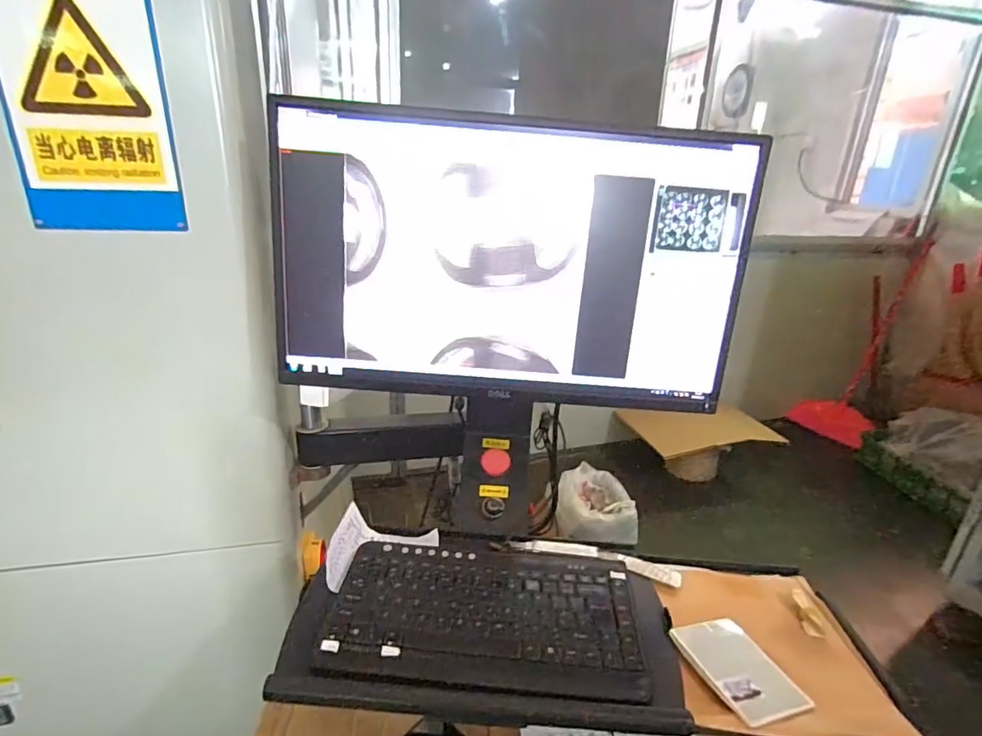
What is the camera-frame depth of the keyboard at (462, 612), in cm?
52.6
